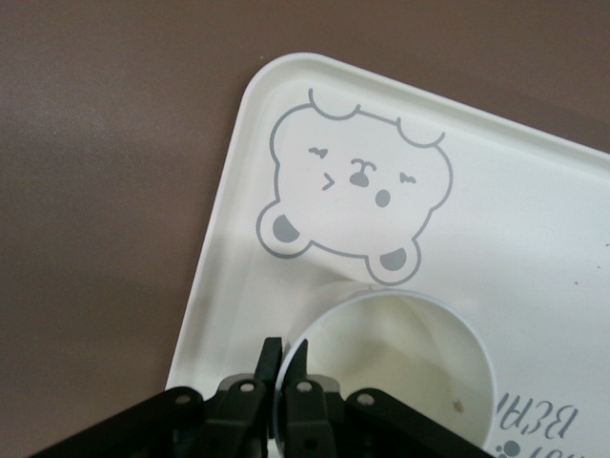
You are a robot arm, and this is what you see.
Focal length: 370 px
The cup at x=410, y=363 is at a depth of 19.4 centimetres.
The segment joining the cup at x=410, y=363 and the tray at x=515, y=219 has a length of 10.2 centimetres.
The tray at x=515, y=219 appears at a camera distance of 21.2 centimetres.
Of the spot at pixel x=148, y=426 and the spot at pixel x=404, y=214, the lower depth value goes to the spot at pixel x=148, y=426.
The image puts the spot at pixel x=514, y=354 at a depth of 22.0 centimetres.
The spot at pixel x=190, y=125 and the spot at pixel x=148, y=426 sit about 14.4 centimetres from each other.
